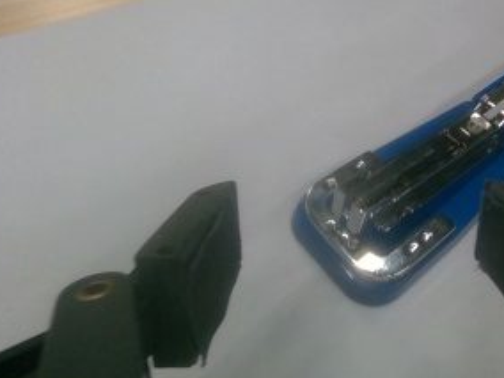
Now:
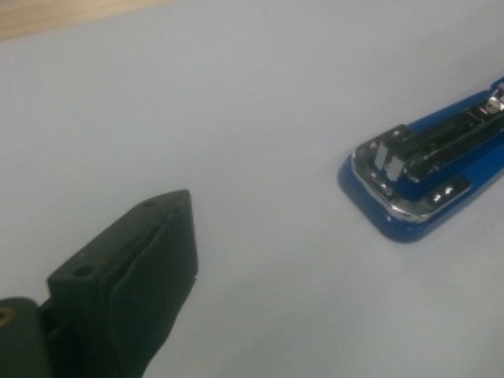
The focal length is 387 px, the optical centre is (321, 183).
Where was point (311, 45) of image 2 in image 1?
[264, 58]
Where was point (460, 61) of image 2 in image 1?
[436, 67]
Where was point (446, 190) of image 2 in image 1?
[424, 237]
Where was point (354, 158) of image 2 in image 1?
[308, 200]
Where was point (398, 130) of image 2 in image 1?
[363, 159]
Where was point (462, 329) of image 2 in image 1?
out of view
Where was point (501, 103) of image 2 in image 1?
[485, 121]
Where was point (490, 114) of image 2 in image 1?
[473, 135]
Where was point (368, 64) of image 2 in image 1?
[330, 77]
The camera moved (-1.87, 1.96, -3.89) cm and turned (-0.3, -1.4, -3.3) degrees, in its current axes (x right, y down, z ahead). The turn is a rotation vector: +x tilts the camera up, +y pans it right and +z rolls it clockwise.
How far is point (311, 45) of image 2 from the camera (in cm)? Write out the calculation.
Match in image 1: (264, 58)
Lens distortion: small
Without the rotation = (264, 58) rotated by (0.3, 1.4, 3.3) degrees = (281, 53)
Shift in x = 281 - 311 = -30 px
Pixels from centre = 281 - 321 = -40 px
Depth = (focal length · move right - pixels from centre · move ahead) / shift = (387 · (-1.87) - (-40) · (-3.89)) / (-30) = (-723.69 - 155.6) / (-30) = -879.29 / (-30) = 29.3 cm
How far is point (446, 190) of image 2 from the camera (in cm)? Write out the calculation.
Match in image 1: (424, 237)
Lens distortion: small
Without the rotation = (424, 237) rotated by (0.3, 1.4, 3.3) degrees = (431, 241)
Shift in y = 241 - 190 = 51 px
Pixels from centre = 241 - 183 = 58 px
Depth = (focal length · move down - pixels from centre · move ahead) / shift = (387 · 1.96 - 58 · (-3.89)) / 51 = (758.52 - (-225.62)) / 51 = 984.14 / 51 = 19.3 cm
